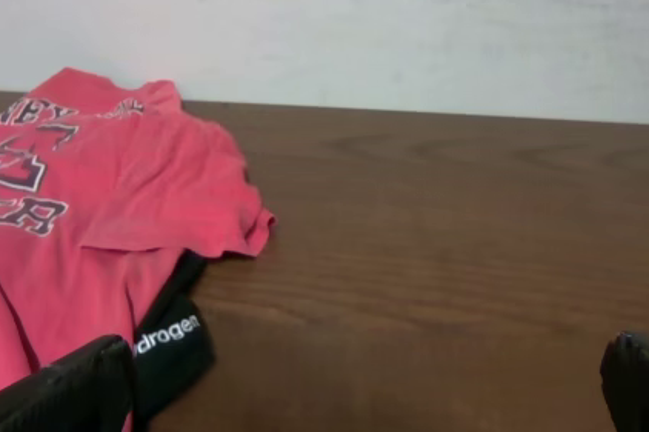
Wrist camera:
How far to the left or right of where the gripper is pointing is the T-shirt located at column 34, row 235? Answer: From here, 0.230 m left.
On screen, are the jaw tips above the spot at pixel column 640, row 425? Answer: Yes.
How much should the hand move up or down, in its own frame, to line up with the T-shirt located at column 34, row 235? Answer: Shift 0.108 m down.
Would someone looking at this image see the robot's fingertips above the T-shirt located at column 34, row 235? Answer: No.
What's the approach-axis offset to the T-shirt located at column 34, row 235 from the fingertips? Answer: The T-shirt located at column 34, row 235 is 0.215 m ahead.
